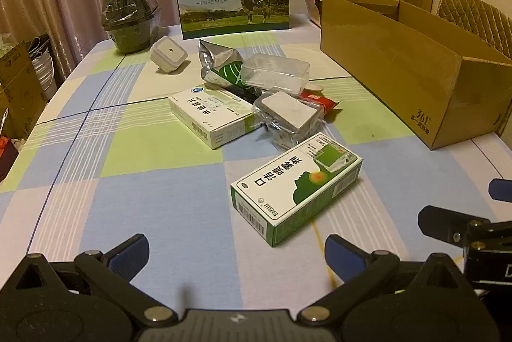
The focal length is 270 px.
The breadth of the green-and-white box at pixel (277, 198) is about six centimetres.
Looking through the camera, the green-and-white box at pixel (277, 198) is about twenty-one centimetres away.
